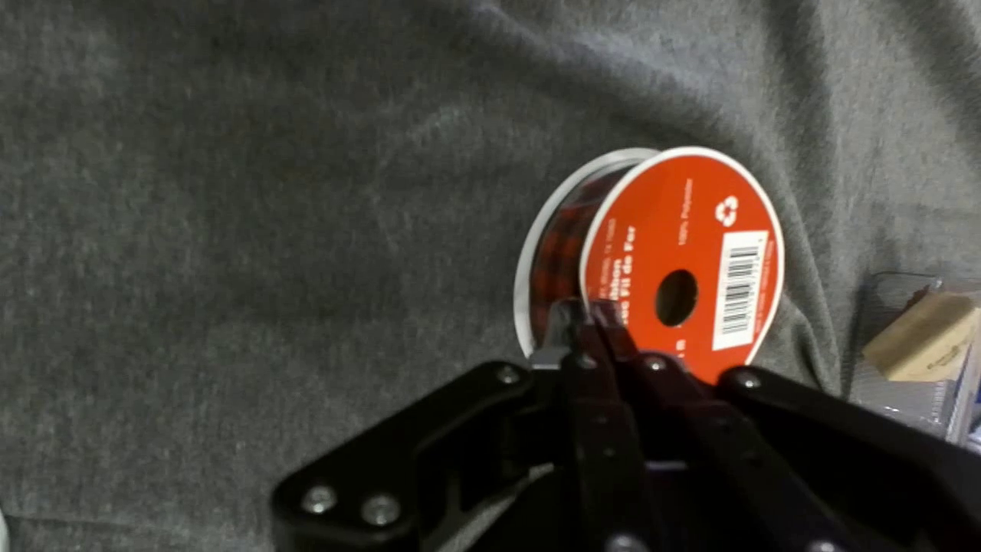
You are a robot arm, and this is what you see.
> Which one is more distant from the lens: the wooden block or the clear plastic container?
clear plastic container
